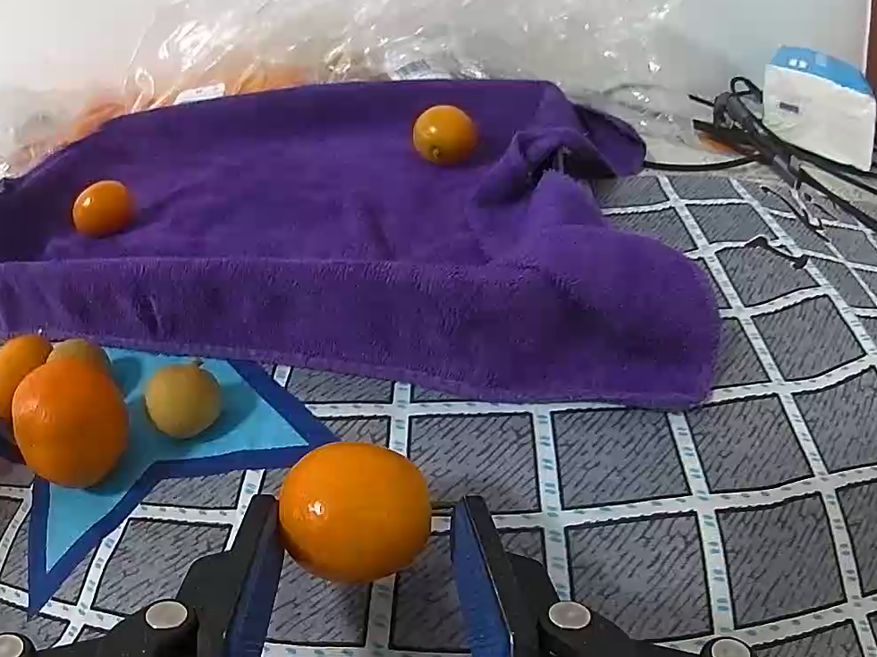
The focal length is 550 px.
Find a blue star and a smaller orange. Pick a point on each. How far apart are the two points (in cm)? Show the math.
Blue star: at (188, 451), depth ≈ 17.1 cm
Smaller orange: at (355, 511), depth ≈ 10.5 cm
Offset in the image plane ≈ 5.6 cm
Depth offset = 17.1 − 10.5 = 6.6 cm
Distance = √(offset in the image plane² + depth offset²) = √(5.6² + 6.6²) = 8.7 cm
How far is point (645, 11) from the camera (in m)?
0.298
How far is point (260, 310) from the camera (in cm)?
18.0
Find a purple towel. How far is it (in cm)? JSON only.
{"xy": [322, 264], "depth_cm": 16.6}
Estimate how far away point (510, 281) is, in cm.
14.8
